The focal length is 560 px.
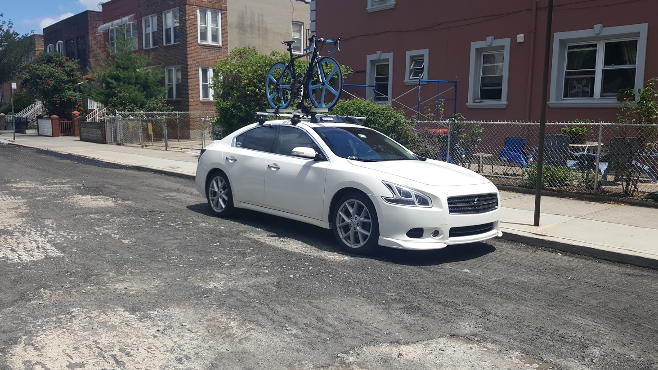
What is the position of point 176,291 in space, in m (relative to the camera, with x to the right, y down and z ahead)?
(-1.40, 0.99, 5.21)

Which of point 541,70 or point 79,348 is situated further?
point 541,70

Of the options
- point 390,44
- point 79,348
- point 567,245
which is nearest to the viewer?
point 79,348

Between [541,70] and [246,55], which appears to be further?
[246,55]

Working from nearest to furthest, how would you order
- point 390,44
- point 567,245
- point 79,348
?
point 79,348, point 567,245, point 390,44

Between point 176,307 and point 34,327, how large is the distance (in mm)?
1068

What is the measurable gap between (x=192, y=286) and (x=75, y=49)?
141 feet

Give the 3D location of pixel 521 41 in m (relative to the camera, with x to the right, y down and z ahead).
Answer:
(4.97, -3.71, 14.49)

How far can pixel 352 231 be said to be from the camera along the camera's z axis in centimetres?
662

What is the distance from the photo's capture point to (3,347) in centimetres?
401

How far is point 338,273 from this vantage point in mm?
5844

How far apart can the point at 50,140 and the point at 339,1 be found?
63.7ft

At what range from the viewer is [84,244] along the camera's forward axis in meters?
7.04

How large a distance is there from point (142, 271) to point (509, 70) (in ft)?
39.1

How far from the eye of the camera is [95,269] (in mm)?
5936

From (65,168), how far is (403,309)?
46.8 feet

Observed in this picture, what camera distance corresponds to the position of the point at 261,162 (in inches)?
310

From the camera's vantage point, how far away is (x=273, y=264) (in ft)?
20.3

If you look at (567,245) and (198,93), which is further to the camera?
(198,93)

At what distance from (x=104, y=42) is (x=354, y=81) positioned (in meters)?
25.9

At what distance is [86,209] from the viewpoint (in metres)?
9.51

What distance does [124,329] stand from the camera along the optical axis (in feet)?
14.2

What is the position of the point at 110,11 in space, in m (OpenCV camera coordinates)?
(-13.81, -11.00, 35.81)
